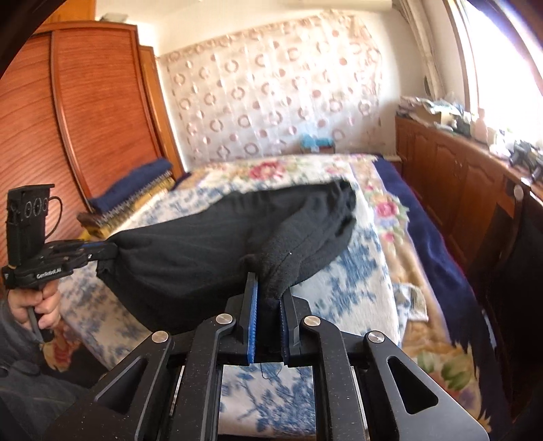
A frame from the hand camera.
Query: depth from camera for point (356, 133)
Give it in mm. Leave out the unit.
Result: 1824
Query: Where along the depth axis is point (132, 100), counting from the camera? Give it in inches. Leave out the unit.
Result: 39.5
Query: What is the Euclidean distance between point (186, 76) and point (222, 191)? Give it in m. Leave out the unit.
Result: 2.145
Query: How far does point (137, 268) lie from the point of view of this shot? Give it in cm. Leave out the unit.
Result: 16.1
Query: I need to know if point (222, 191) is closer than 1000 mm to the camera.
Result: Yes.
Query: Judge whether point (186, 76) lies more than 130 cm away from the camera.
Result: Yes.
